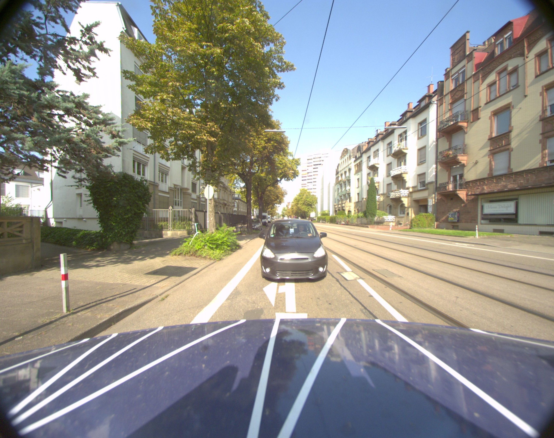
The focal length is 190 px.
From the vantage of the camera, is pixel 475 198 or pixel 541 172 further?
pixel 475 198

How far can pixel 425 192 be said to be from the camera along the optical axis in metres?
24.9

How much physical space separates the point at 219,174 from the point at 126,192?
3.97 metres

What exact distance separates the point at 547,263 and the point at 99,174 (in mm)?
15087

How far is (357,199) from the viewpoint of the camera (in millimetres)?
46484

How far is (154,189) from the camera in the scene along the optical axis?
64.9 feet

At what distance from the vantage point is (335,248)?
32.8 feet

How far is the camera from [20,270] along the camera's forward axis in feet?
16.2

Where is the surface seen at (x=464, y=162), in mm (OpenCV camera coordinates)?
(19033, -5973, 19819)

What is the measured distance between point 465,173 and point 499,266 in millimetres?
19010

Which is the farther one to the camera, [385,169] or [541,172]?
[385,169]

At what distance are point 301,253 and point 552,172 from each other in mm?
21207

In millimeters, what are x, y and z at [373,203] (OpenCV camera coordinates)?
(14088, -2668, 28745)

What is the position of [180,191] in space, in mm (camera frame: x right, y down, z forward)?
(-13352, -3997, 26522)

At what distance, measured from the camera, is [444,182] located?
22461 mm

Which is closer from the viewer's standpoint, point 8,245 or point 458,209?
point 8,245

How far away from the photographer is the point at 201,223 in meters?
17.4

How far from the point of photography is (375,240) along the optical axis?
13.4 m

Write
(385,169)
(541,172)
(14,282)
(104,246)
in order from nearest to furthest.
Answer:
(14,282), (104,246), (541,172), (385,169)

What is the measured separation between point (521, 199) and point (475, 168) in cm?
489

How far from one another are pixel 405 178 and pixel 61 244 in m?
35.1

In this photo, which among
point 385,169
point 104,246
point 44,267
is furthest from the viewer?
point 385,169

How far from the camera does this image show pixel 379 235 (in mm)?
17501
